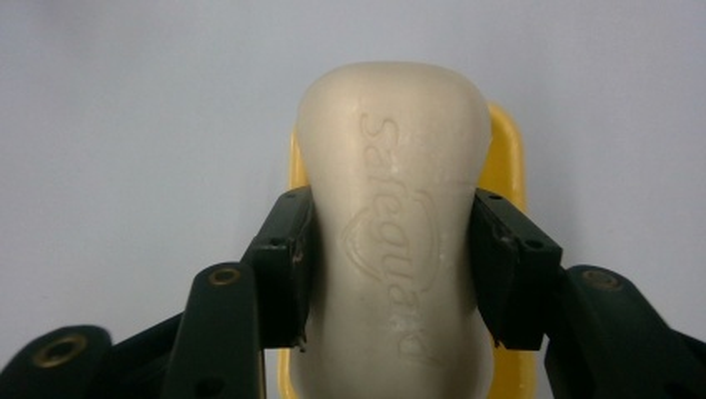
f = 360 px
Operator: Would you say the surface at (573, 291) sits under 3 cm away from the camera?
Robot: no
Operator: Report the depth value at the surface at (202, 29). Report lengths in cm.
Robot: 18.4
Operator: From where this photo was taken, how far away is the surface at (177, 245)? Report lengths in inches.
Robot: 6.5
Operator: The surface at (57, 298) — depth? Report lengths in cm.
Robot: 16.0
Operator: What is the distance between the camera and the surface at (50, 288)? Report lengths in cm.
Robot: 16.1
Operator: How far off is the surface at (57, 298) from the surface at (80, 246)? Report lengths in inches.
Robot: 0.9
